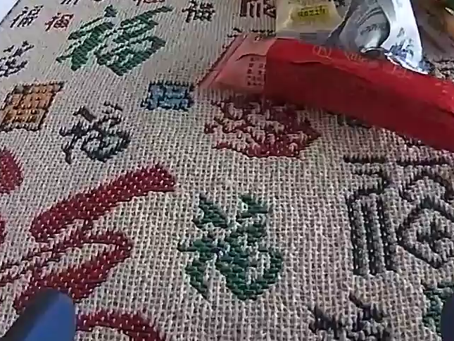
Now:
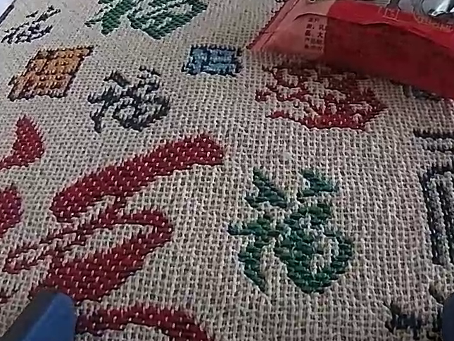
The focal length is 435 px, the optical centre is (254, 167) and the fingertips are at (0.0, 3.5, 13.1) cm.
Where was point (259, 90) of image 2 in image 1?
[207, 123]
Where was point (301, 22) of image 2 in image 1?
[244, 61]
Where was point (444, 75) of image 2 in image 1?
[372, 106]
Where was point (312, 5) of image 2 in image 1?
[255, 45]
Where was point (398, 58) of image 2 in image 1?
[329, 92]
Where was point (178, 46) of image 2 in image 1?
[138, 82]
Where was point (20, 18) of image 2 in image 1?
out of view
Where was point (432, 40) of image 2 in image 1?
[359, 76]
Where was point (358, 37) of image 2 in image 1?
[294, 75]
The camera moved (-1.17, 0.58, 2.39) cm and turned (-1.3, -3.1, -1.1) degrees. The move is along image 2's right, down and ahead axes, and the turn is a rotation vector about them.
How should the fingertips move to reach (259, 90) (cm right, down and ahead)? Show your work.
In image 1: (207, 123)
Lens distortion: small
With the camera's turn undone = (207, 123) rotated by (1.3, 3.1, 1.1) degrees = (232, 113)
Disparity in x = 232 - 259 = -27 px
Pixels from centre = 232 - 254 = -22 px
Depth = (focal length * move right - pixels from centre * move ahead) / disparity = (435 * (-1.17) - (-22) * 2.39) / (-27) = (-508.95 - (-52.58)) / (-27) = -456.37 / (-27) = 16.9 cm
Right of the camera = (x - centre x) * depth / focal length = (259 - 254) * 16.9 / 435 = 0.2 cm
Down from the camera = (y - centre y) * depth / focal length = (90 - 167) * 16.9 / 435 = -3.0 cm
Offset = (right, down, depth) - fingertips = (0.2, -3.0, 16.9) - (0.0, 3.5, 13.1) = (0.2, -6.5, 3.8) cm
Between the fingers? no
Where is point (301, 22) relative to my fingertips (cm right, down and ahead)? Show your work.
In image 1: (244, 61)
Lens distortion: too large to triangulate
Estimated depth: about 16.4 cm
Right of the camera: about 1.8 cm
Down from the camera: about -5.7 cm
Offset = (right, down, depth) - fingertips = (1.8, -5.7, 16.4) - (0.0, 3.5, 13.1) = (1.8, -9.2, 3.3) cm
Between the fingers? no
